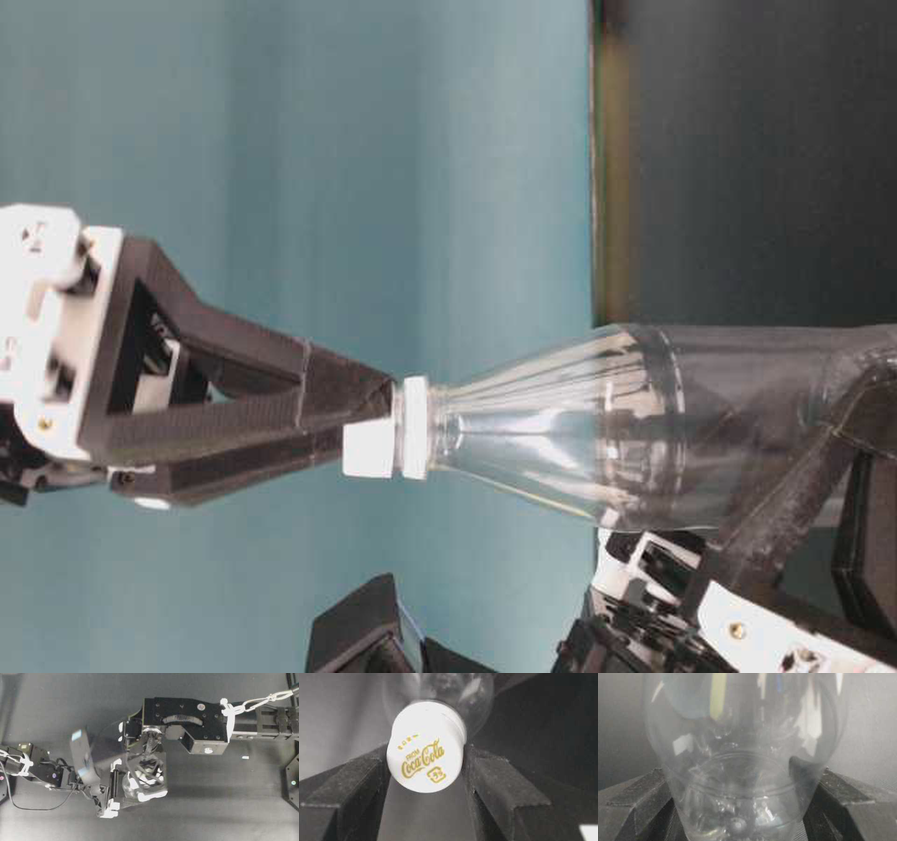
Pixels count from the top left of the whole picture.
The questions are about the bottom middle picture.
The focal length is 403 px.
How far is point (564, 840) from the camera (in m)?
0.078
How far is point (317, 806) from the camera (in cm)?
9.0
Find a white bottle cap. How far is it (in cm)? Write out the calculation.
Pixel: (425, 754)
Edge pixels: (420, 792), (431, 700)
Span in the image = sqrt((431 - 420)**2 + (792 - 700)**2) = 93 px
Real span ~ 3.4 cm
Distance = focal length * real span / span in the image = 403 * 3.4 / 93 = 14.7 cm
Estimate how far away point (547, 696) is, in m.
0.324
